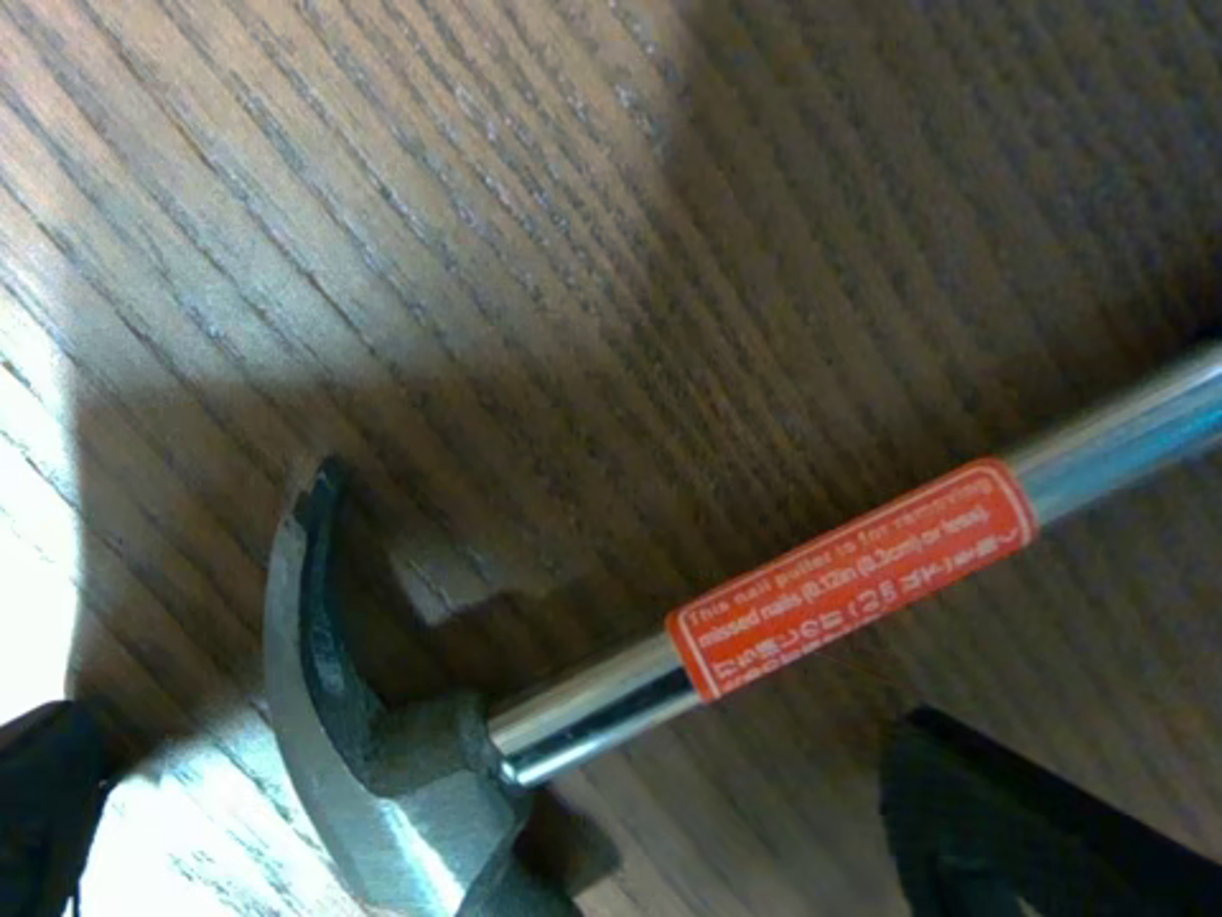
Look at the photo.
depth of the orange label seen at <955, 526> (m) ... 0.078
length of the orange label seen at <955, 526> (m) ... 0.035
